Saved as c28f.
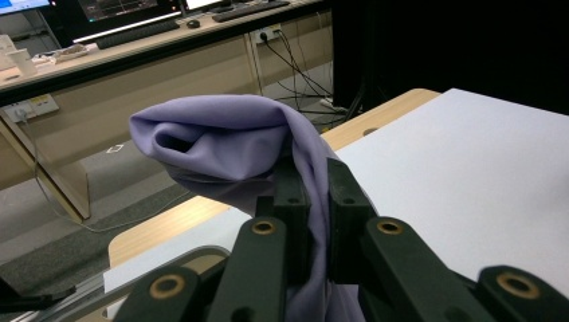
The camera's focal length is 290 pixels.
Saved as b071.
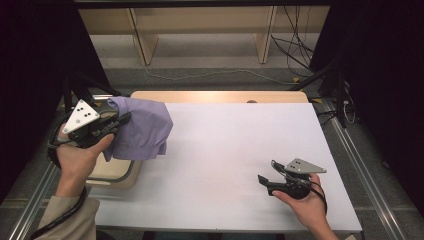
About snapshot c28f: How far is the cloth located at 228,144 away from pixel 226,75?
~168.4 cm
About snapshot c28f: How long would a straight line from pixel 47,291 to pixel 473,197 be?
~160.0 cm
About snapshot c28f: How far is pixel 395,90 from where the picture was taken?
~154.6 cm
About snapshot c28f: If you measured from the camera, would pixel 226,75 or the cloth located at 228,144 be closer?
The cloth located at 228,144
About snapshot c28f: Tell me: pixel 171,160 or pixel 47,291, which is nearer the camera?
Pixel 171,160
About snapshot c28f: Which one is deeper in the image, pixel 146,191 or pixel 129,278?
Pixel 146,191
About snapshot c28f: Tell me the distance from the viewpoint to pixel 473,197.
~42.0 cm
